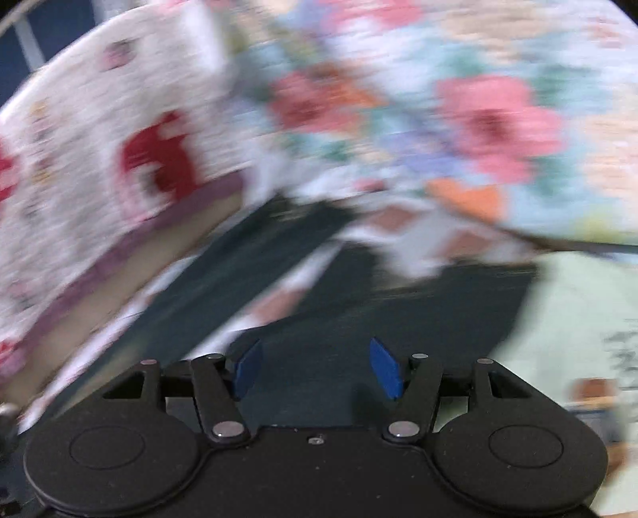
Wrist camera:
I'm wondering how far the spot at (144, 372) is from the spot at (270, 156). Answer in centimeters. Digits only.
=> 52.3
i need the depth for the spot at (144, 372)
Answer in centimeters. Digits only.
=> 7.9
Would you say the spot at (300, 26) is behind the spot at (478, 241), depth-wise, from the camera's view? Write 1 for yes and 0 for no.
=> 1
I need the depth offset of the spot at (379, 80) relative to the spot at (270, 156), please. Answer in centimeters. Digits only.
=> -17.1
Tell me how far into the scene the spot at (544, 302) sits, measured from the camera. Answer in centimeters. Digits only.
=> 23.2
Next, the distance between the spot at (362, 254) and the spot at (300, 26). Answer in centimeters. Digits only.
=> 43.2
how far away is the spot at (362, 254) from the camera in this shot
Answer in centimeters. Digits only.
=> 39.7
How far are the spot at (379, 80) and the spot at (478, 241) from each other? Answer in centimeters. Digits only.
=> 27.1
